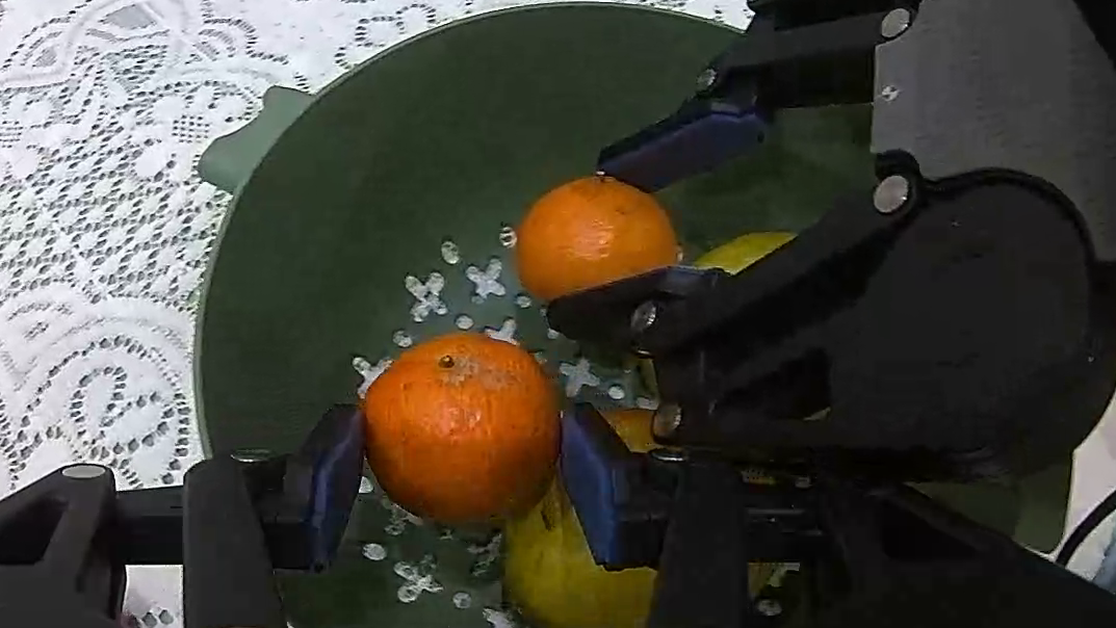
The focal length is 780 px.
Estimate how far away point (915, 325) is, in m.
0.099
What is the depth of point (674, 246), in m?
0.207
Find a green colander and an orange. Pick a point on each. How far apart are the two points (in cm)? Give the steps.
Green colander: pixel (382, 194), depth ≈ 21.4 cm
Orange: pixel (463, 415), depth ≈ 14.2 cm
Difference across the image ≈ 5.1 cm
Depth difference = 21.4 - 14.2 = 7.2 cm
Straight-line distance = √(difference across the image² + depth difference²) = √(5.1² + 7.2²) = 8.8 cm
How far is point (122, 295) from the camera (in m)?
0.246
